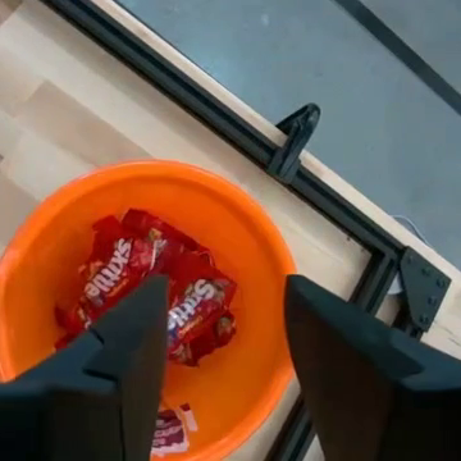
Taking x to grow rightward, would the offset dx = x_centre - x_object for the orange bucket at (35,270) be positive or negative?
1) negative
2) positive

2

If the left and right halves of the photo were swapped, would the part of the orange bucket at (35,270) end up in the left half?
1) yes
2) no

2

